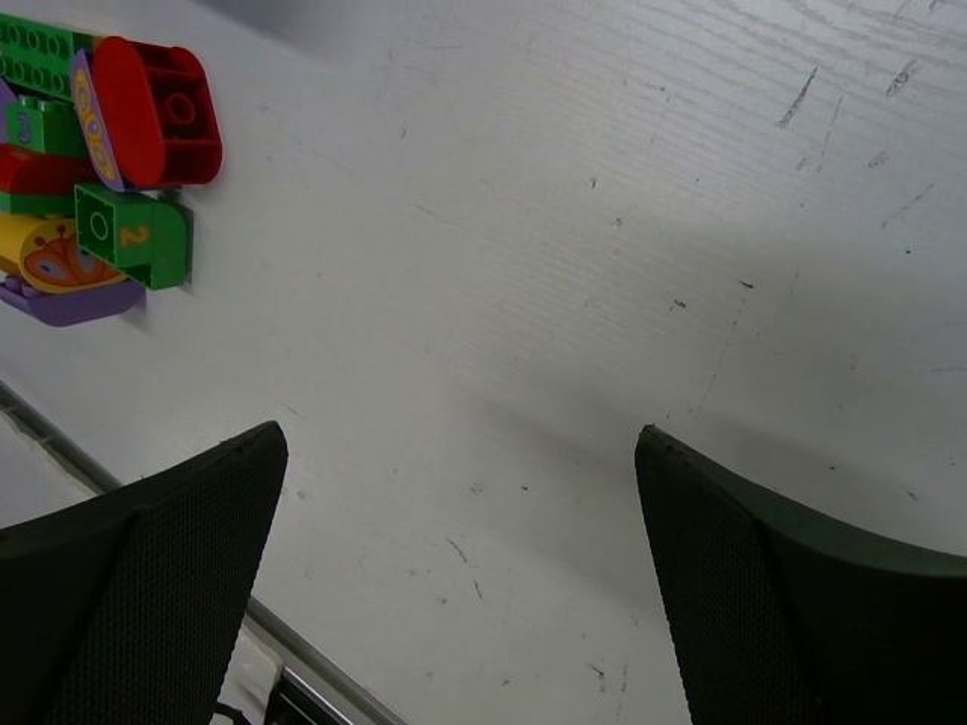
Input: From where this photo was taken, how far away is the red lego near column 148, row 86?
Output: 0.254 metres from the camera.
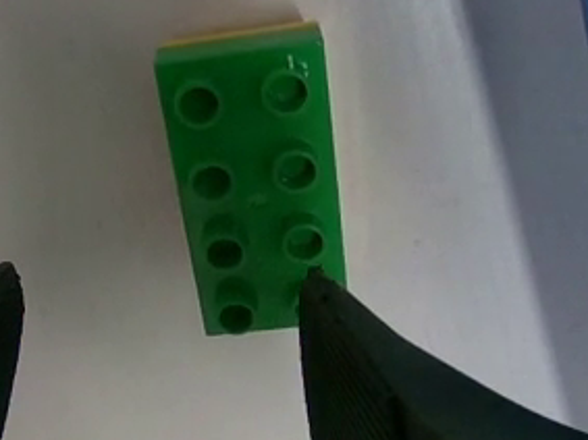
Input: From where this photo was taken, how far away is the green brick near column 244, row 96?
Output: 0.152 metres from the camera.
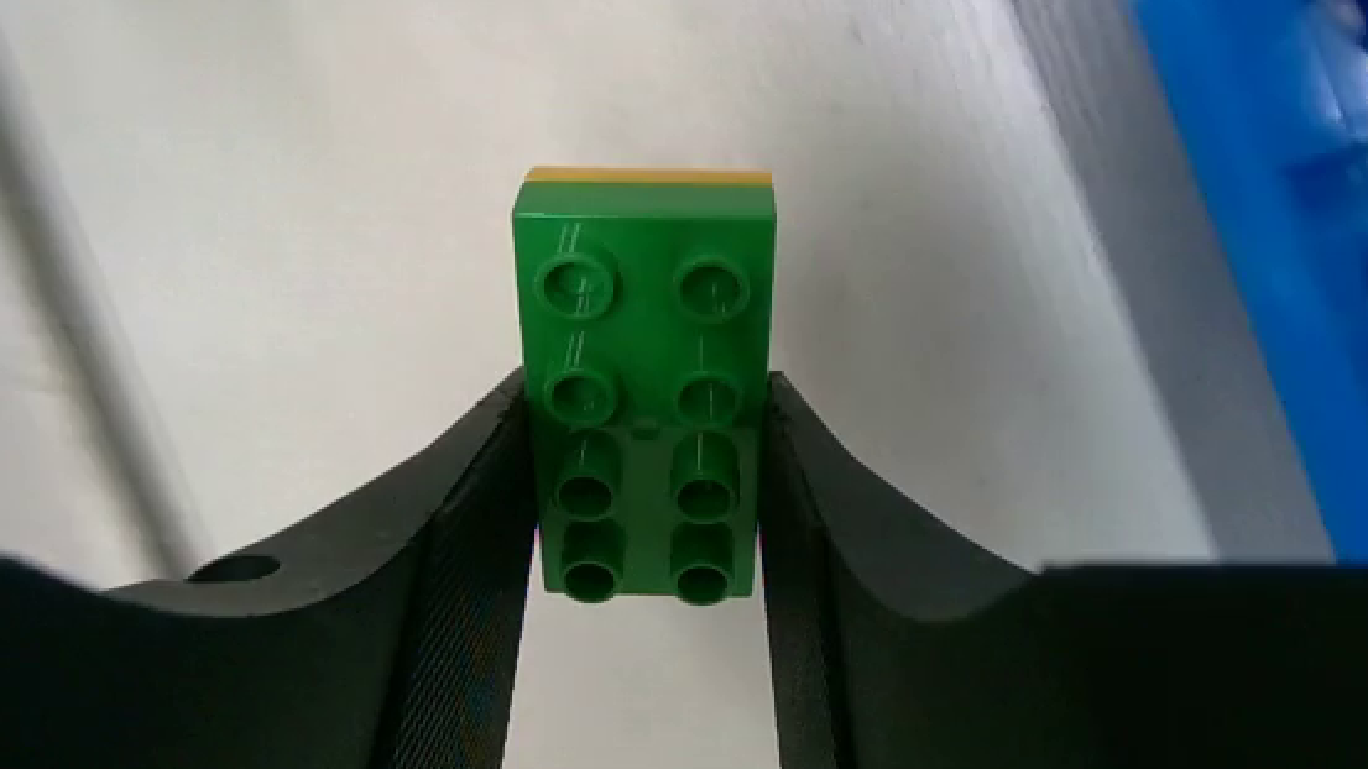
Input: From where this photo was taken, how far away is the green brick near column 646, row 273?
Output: 0.120 metres from the camera.
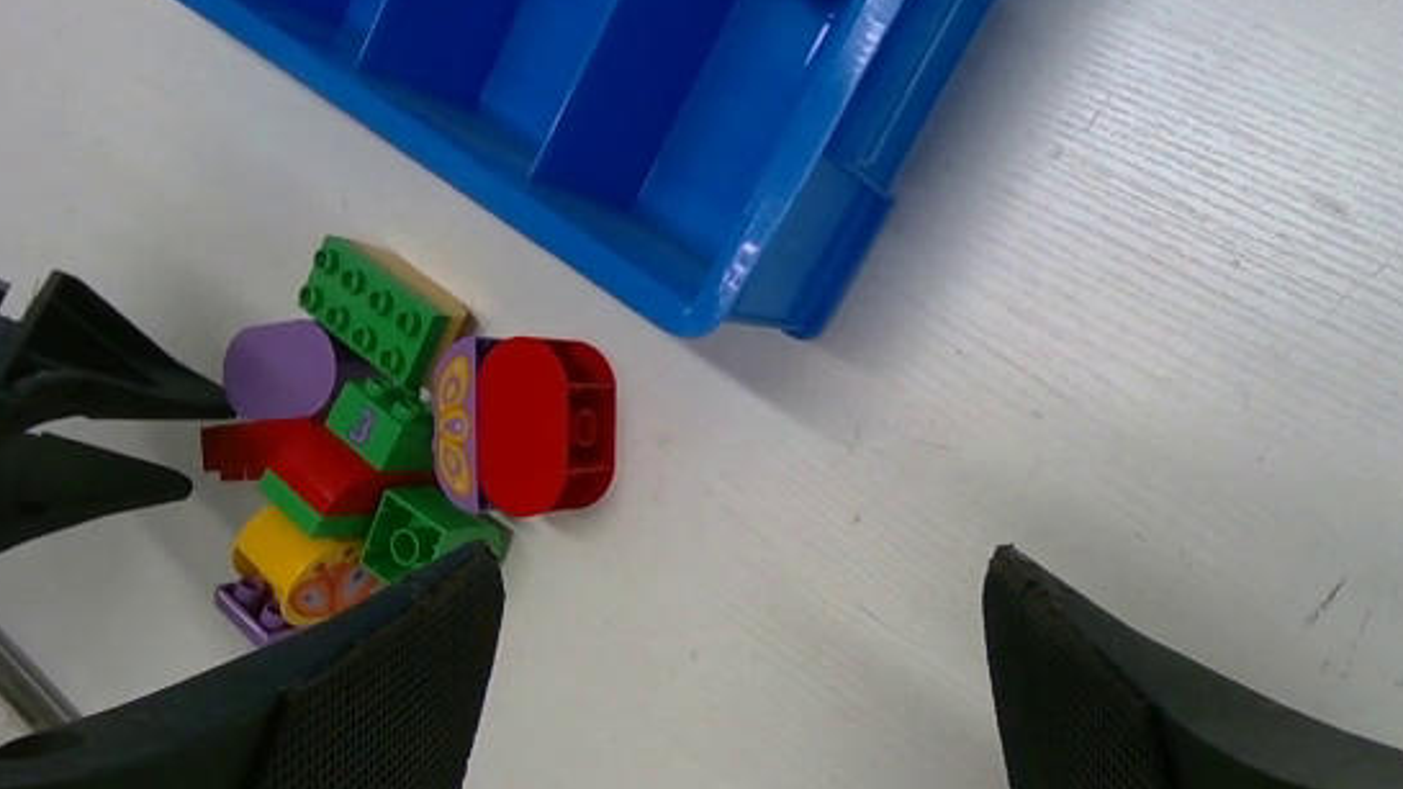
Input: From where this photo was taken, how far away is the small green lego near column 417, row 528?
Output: 0.367 metres from the camera.
